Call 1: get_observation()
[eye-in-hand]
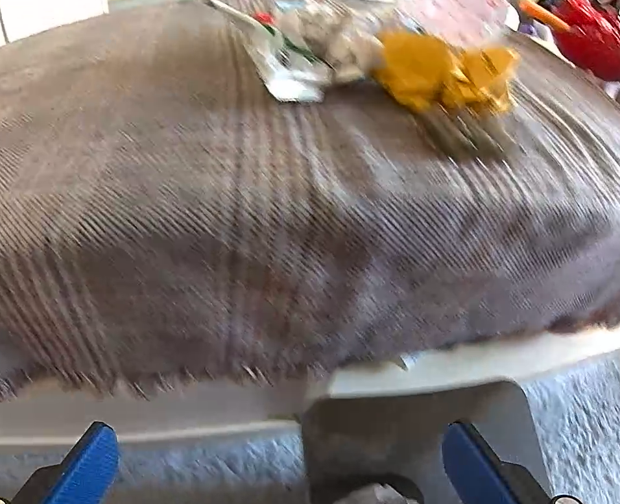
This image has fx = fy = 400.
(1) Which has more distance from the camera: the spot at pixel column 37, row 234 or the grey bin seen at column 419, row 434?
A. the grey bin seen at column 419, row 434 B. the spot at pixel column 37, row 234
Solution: A
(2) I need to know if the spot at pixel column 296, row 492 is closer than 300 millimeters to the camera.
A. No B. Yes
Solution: A
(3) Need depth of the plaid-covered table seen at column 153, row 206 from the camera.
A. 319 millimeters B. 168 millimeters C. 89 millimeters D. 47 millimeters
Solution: B
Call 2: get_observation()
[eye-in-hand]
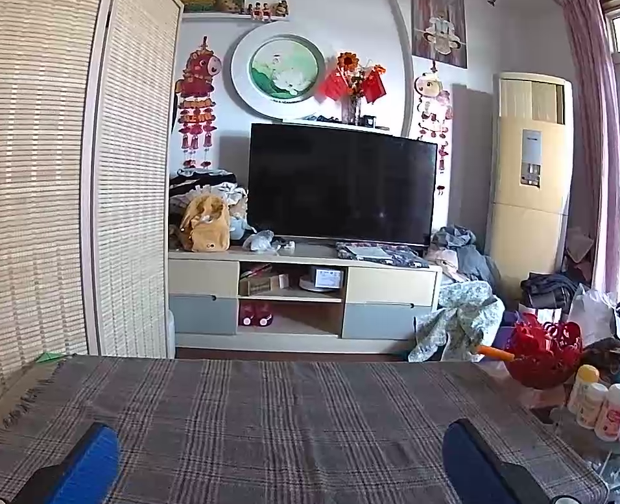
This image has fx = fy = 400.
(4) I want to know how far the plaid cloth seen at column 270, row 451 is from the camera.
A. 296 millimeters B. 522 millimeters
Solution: B
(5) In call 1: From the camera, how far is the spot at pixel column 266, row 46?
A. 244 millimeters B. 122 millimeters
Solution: A
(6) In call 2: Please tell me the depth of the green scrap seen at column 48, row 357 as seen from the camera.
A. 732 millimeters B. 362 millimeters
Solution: A
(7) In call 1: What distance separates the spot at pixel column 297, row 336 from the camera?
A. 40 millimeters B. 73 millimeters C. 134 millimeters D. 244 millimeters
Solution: D
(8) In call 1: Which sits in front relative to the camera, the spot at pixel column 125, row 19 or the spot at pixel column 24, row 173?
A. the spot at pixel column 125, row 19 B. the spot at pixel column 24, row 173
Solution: B
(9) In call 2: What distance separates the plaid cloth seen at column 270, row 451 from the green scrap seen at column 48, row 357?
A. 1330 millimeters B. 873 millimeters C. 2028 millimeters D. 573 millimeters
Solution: D
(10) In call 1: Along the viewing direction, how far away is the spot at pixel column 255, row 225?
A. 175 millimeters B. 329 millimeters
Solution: A
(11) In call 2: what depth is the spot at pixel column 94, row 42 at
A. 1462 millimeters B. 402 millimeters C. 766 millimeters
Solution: C
